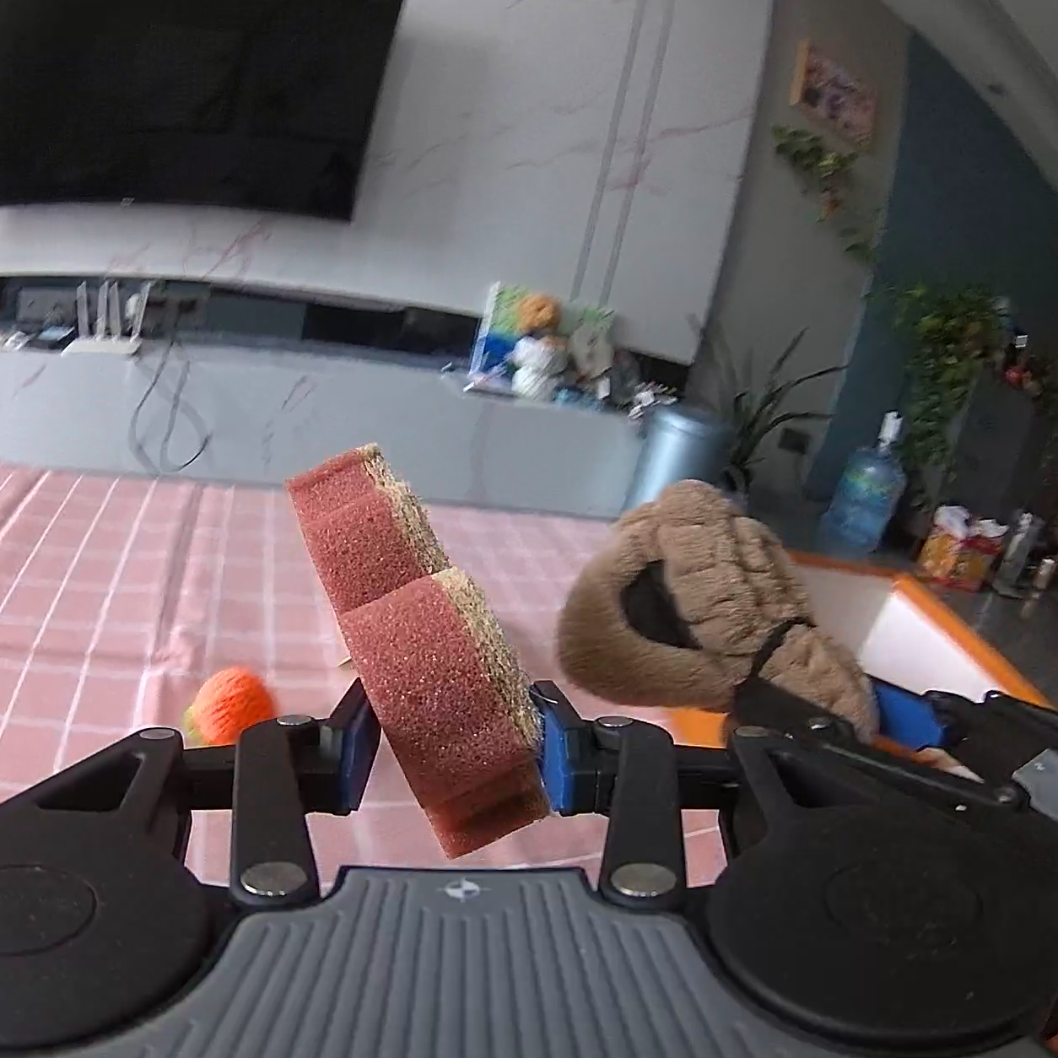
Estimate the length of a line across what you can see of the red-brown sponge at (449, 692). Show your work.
Real size ≈ 9.7 cm
Opposite edges: (336, 456), (516, 830)
Size in pixels = sqrt((516 - 336)^2 + (830 - 456)^2) = 415 px
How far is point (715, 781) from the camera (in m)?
0.084
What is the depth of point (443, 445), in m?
1.664
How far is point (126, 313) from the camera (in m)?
1.469
